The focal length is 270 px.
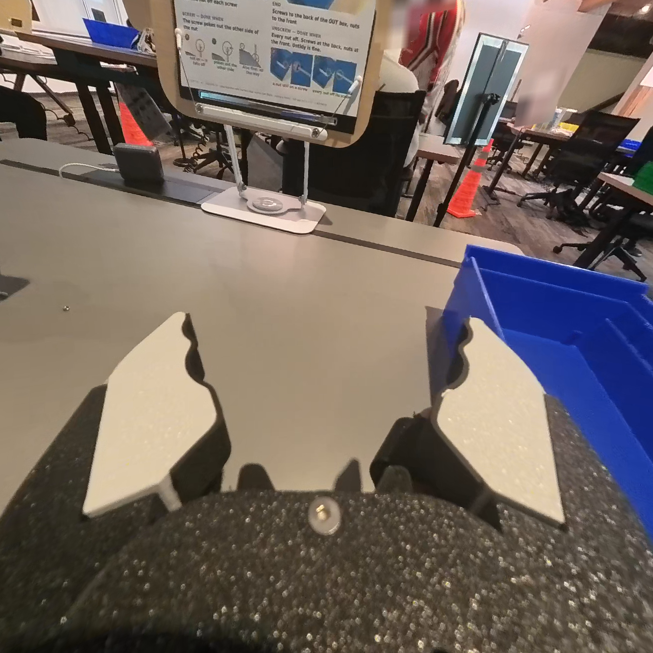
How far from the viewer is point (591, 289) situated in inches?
13.14

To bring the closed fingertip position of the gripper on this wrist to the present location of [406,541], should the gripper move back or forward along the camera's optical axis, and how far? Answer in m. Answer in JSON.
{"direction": "back", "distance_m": 0.097}

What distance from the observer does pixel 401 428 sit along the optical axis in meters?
0.255

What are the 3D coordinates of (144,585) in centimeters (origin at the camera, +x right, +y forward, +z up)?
(-2.7, 4.1, -3.9)

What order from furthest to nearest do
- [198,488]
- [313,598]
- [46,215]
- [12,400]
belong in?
[46,215], [12,400], [198,488], [313,598]

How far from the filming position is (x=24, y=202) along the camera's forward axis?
17.89 inches

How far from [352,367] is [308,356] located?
0.166ft

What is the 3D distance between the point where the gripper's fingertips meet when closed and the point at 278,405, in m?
0.146

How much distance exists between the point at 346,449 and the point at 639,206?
2.495m

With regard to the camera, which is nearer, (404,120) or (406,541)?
(406,541)

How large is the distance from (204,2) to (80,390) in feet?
1.723

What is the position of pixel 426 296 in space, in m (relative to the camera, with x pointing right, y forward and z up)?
(0.154, 0.422, 0.046)

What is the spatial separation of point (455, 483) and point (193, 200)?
64.4 cm

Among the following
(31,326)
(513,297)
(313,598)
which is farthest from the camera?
(513,297)

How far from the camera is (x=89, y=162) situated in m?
0.621

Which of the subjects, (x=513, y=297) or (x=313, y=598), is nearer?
(x=313, y=598)

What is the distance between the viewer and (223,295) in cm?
35.6

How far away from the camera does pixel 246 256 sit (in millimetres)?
433

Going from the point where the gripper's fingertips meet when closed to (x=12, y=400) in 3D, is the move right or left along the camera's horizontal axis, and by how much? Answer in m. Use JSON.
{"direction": "left", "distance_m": 0.257}

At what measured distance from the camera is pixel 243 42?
0.394 m

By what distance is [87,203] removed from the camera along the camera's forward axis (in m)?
0.482

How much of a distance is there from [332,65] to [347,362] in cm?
42.5

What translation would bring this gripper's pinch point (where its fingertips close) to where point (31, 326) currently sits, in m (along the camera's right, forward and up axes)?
(-0.300, 0.135, -0.009)

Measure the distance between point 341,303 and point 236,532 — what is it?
0.341m

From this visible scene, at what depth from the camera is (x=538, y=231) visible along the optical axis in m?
2.988

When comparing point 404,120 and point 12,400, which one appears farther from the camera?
point 404,120

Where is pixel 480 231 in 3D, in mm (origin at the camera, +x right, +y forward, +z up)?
(1547, 2748, 954)
